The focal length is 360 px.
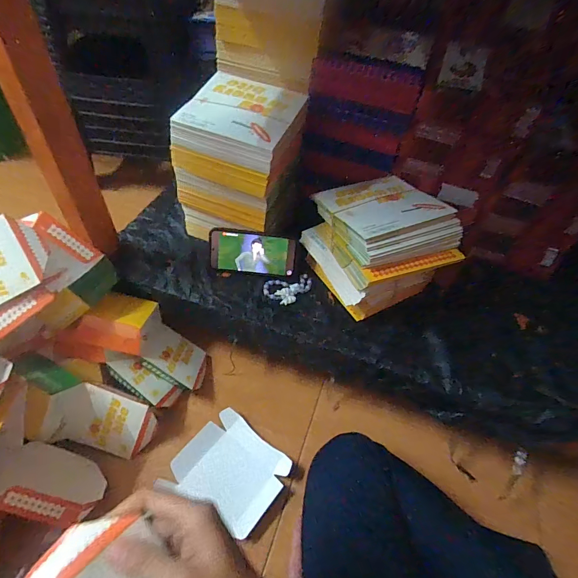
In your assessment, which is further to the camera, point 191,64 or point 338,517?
point 191,64

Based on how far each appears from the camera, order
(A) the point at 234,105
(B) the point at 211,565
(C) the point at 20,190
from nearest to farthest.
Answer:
1. (B) the point at 211,565
2. (A) the point at 234,105
3. (C) the point at 20,190

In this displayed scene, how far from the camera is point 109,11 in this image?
808 millimetres

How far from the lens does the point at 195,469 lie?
59.6 centimetres

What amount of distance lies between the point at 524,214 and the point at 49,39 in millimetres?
1042

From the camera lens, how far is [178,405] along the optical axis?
0.65 metres

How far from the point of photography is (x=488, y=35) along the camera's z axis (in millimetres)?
554

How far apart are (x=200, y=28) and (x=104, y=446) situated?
90.1cm

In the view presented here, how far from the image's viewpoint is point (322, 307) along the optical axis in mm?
636

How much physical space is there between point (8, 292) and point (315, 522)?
1.762ft

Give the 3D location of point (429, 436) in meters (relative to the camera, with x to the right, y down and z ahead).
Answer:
(0.241, 0.251, 0.623)

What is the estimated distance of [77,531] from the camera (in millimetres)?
266

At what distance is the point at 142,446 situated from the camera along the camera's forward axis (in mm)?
608

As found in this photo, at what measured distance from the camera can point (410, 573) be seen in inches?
18.76

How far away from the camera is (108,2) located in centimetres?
79.7

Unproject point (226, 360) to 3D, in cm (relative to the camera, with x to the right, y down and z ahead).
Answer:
(-12.2, 14.0, 71.4)

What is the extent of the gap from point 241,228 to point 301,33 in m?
0.32

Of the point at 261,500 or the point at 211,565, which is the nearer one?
the point at 211,565

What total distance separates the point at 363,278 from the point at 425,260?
0.350 feet

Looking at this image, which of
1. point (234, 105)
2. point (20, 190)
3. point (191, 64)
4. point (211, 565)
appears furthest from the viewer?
point (20, 190)

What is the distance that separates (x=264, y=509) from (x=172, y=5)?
1.02 m

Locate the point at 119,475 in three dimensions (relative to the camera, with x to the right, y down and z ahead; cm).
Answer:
(-26.8, 29.4, 57.4)

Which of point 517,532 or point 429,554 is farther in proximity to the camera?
point 517,532
